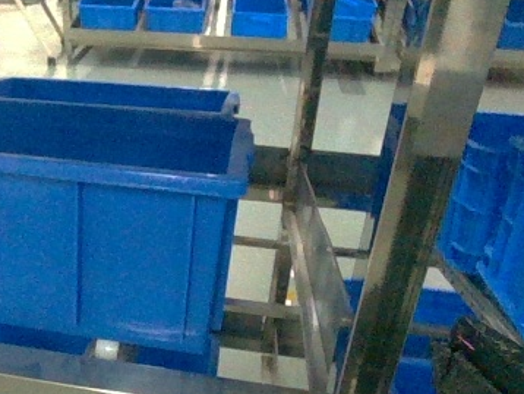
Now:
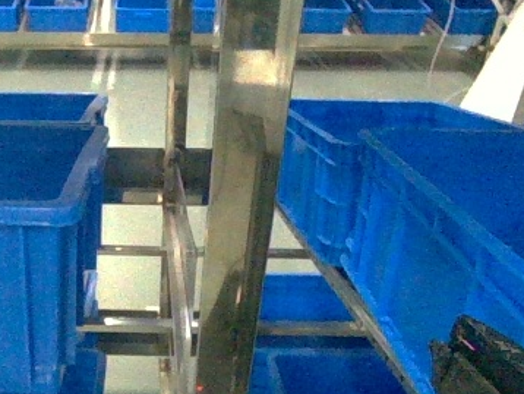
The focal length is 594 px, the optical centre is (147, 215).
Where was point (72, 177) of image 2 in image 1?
[234, 158]
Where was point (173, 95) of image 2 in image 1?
[302, 99]
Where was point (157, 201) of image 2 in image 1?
[276, 199]
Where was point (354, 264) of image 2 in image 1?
[493, 271]
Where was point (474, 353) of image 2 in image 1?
on the gripper
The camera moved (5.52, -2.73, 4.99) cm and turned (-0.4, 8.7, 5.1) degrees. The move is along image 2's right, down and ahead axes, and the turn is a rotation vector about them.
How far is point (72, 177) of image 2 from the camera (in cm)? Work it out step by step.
In image 1: (234, 158)
Lens distortion: small
Corrected for the turn = (234, 158) rotated by (0.4, -8.7, -5.1) degrees = (138, 151)
Disparity in x = 138 − 72 = 66 px
Pixels from centre = 138 − 147 = -9 px
Depth = (focal length × move right − pixels from centre × move ahead) ÷ disparity = (594 × 5.52 − (-9) × 4.99) ÷ 66 = (3278.88 − (-44.91)) ÷ 66 = 3323.79 ÷ 66 = 50.4 cm
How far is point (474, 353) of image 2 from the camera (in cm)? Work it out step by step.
In image 1: it moves with the camera, so can't triangulate
Estimated depth ≈ 9.3 cm
